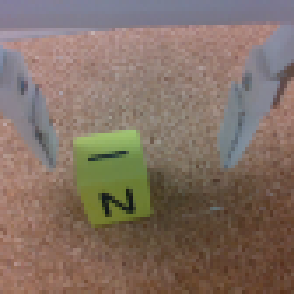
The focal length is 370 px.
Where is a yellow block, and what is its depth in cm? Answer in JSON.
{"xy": [110, 173], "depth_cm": 17.6}
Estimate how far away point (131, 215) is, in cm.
19.4
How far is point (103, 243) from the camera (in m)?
0.191
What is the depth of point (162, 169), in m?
0.221
